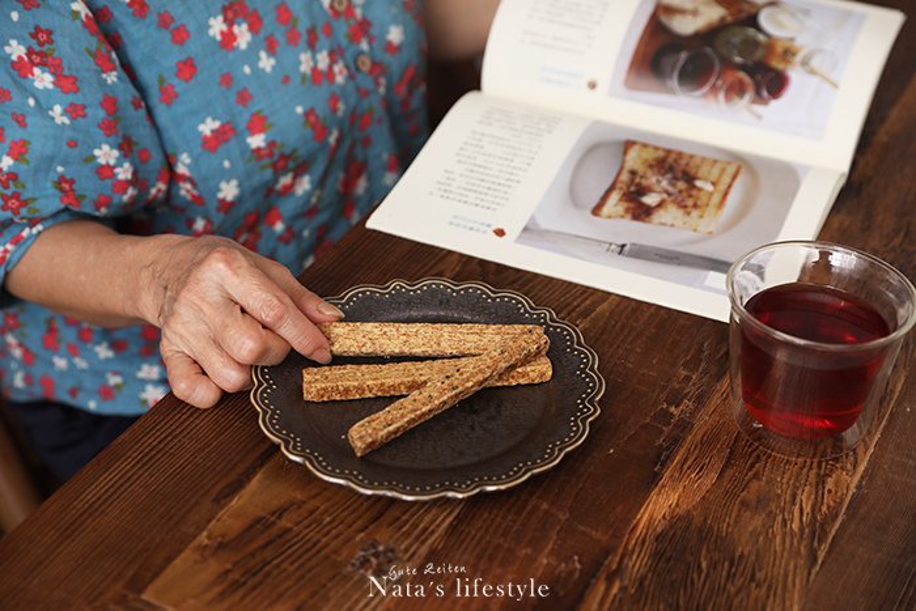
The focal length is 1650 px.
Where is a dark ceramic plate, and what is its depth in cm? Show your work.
Pixel: (458, 431)
Edges: (259, 420), (602, 389)
Size in pixels = sqrt((602 - 259)^2 + (420 - 389)^2) = 344 px
Real size: about 15.4 cm
Distance from the camera = focal length * real size / size in pixels = 1650 * 15.4 / 344 = 73.9 cm
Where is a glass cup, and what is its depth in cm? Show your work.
Pixel: (813, 344)
Edges: (794, 454), (831, 245)
Size in pixels = sqrt((831 - 794)^2 + (454 - 245)^2) = 212 px
Real size: about 9.6 cm
Distance from the camera = focal length * real size / size in pixels = 1650 * 9.6 / 212 = 74.7 cm
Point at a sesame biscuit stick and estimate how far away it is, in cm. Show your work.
Pixel: (402, 377)
Edges: (302, 385), (551, 369)
Size in pixels = sqrt((551 - 302)^2 + (385 - 369)^2) = 250 px
Real size: about 11.4 cm
Distance from the camera = focal length * real size / size in pixels = 1650 * 11.4 / 250 = 75.2 cm
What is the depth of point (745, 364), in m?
0.745
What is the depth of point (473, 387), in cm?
74.3
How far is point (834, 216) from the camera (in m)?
0.893
